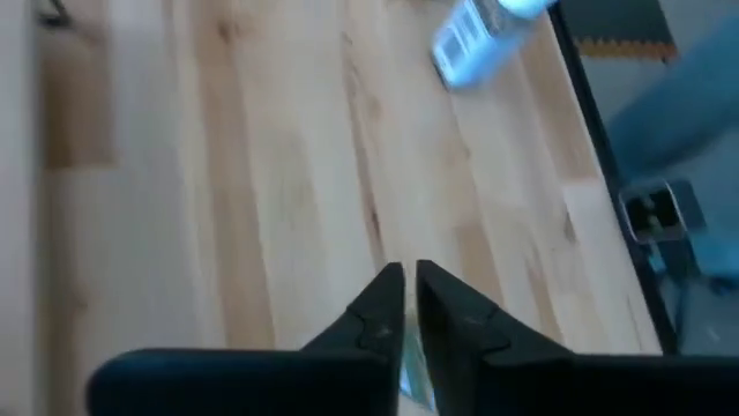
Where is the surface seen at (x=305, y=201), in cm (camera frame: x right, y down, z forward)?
(-4.9, -0.7, 27.5)

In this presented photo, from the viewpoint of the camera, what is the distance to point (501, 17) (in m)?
0.25

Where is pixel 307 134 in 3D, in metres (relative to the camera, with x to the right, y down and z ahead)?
(-0.049, -0.059, 0.289)

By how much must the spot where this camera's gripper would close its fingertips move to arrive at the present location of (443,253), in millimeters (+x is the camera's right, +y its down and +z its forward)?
(46, 14, 183)

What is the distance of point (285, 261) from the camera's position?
261mm

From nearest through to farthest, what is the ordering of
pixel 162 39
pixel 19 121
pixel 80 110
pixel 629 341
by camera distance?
pixel 19 121 → pixel 80 110 → pixel 162 39 → pixel 629 341

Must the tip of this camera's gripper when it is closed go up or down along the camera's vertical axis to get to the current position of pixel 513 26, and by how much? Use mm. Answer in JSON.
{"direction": "up", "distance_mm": 146}

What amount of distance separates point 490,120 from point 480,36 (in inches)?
3.36

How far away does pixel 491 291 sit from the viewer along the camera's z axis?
0.29 m

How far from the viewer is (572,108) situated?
0.37m

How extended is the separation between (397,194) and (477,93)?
13.0cm

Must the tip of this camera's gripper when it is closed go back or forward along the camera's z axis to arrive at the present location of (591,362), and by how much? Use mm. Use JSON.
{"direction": "back", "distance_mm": 75}

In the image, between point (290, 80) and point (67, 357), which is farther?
point (290, 80)

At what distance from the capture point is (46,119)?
0.24 m

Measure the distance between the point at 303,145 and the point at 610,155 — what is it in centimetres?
29.3

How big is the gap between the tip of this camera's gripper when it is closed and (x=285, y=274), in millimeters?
166

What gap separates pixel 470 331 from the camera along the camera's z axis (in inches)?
2.53

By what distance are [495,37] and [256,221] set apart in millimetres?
213

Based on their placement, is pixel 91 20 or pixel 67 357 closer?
pixel 67 357

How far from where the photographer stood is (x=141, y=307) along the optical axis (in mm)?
232

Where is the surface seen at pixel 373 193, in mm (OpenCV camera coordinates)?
(1, -14, 291)

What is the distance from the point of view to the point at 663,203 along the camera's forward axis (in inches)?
11.93

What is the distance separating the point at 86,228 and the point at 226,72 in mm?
145

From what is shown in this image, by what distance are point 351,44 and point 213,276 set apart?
0.717 feet

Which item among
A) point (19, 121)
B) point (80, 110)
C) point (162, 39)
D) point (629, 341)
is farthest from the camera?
point (629, 341)

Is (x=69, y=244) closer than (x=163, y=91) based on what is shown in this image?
Yes

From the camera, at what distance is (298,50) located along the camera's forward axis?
0.31 m
